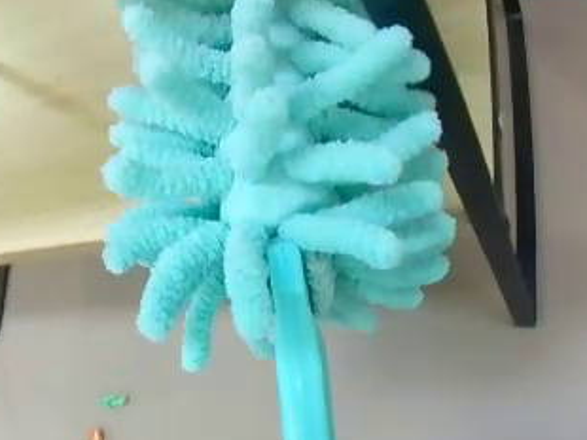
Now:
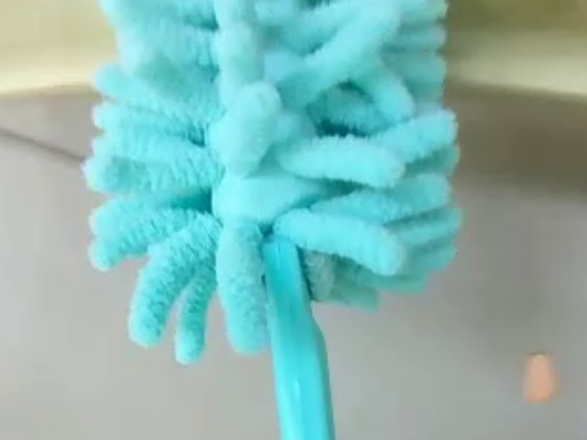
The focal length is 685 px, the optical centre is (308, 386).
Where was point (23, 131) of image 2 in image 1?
out of view
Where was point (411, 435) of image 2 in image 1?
out of view
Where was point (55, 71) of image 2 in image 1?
out of view
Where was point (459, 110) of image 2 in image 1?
hidden
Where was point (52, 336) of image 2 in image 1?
out of view
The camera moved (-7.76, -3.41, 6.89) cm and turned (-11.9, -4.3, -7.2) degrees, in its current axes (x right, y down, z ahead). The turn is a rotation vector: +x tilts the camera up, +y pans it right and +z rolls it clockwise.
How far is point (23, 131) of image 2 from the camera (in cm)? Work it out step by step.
Same point in image 1: out of view, so can't triangulate
Depth by eye ≈ 47.6 cm
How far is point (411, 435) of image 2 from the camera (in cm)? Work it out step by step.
Same point in image 1: out of view, so can't triangulate
Depth by eye ≈ 35.1 cm
